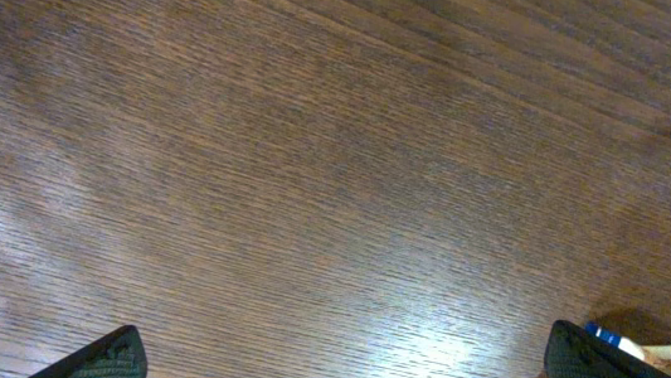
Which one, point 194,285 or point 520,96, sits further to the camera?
point 194,285

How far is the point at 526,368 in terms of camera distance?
0.163 meters

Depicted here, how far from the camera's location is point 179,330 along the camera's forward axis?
15.6 cm

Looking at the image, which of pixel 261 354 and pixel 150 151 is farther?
pixel 261 354

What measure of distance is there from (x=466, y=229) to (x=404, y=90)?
5.4 centimetres

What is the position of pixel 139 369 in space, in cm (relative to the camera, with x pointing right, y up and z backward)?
(-4.5, -4.2, -9.3)

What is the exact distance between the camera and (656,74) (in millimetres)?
126

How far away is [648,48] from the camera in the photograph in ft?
0.406

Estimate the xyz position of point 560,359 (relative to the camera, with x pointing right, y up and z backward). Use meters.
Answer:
(0.050, -0.038, -0.087)

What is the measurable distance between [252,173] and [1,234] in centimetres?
9.0

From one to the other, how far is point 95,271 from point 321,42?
0.113 meters

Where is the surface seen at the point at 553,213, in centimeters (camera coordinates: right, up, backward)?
(7.7, -0.9, -14.1)

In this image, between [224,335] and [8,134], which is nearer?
[8,134]

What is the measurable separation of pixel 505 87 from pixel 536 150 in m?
0.024

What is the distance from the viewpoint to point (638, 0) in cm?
12.0

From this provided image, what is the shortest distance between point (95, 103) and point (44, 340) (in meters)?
0.096

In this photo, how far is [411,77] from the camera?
0.415 ft

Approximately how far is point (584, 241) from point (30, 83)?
0.627 ft

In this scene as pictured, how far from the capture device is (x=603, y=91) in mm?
128

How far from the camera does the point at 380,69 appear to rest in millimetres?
126

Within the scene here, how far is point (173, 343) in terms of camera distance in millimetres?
158
